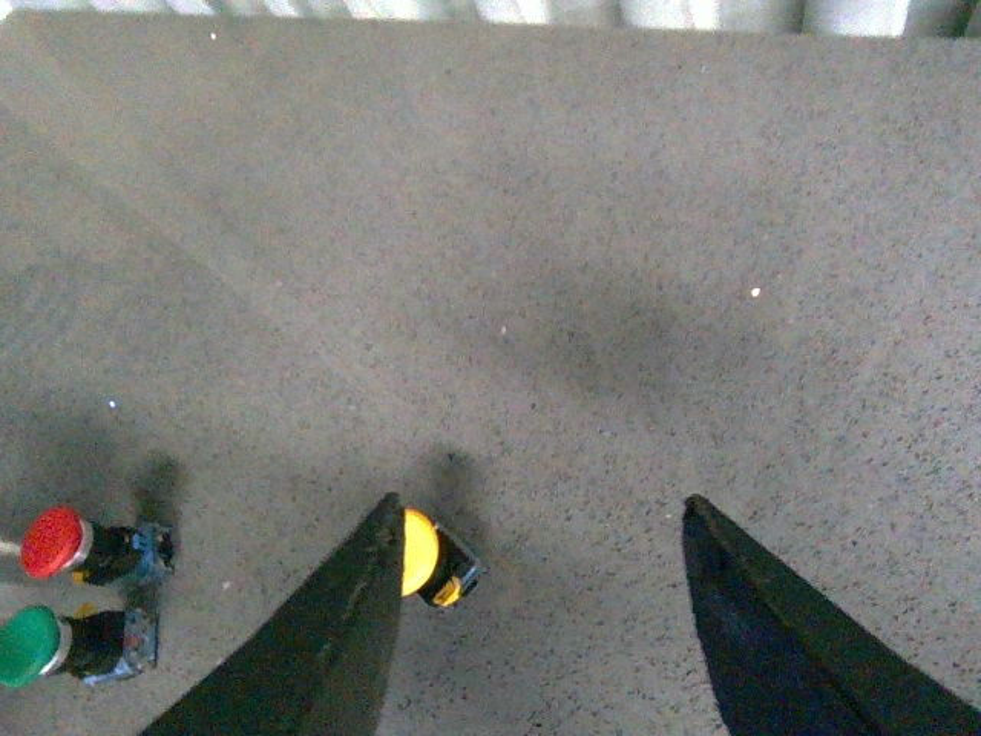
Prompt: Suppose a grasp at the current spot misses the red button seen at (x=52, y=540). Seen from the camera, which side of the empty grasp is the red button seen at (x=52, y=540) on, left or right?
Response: Left.

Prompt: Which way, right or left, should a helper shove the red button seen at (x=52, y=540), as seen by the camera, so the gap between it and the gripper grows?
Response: Left.

